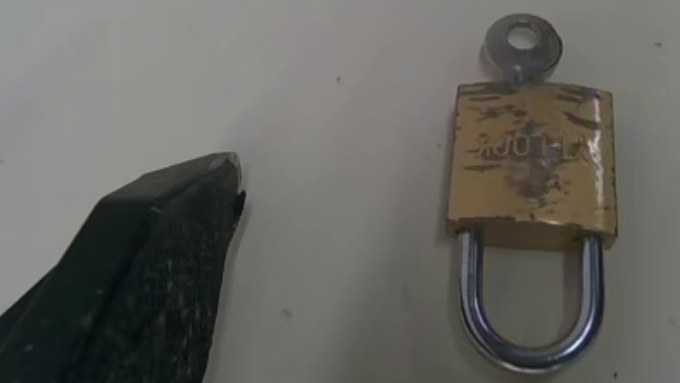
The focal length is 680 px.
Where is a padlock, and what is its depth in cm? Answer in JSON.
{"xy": [532, 168], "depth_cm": 9.6}
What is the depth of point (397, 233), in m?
0.11
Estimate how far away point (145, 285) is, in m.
0.07
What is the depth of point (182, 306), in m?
0.08
